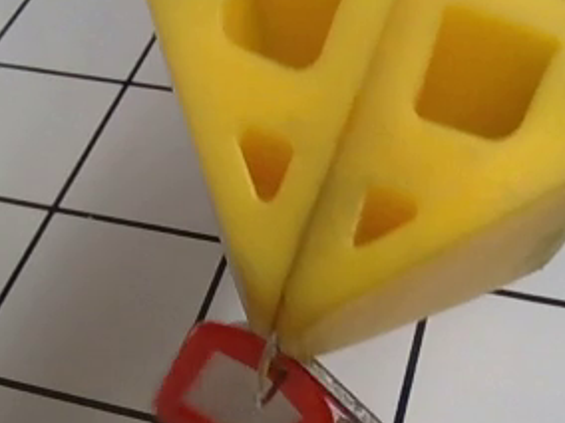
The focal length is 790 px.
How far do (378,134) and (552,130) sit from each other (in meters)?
0.01

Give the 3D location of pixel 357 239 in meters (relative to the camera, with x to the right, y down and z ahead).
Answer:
(0.007, 0.003, 0.073)

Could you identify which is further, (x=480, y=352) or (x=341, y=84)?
(x=480, y=352)

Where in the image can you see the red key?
(247, 400)

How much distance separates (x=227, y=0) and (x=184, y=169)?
35.7 cm

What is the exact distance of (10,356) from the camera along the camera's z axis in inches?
14.24

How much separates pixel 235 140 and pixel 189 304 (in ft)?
1.00

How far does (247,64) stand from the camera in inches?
2.89

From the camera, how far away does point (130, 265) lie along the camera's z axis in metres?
0.39

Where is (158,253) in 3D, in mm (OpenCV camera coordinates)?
(-62, 21, 394)

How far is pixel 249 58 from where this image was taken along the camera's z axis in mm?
74

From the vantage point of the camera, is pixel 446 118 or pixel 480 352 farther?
pixel 480 352

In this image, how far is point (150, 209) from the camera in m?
0.41

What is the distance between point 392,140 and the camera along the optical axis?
2.79 inches

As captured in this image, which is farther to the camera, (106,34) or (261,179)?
(106,34)

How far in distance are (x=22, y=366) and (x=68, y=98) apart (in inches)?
7.07

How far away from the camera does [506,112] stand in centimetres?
7.8

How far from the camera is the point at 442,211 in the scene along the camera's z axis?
6.9cm
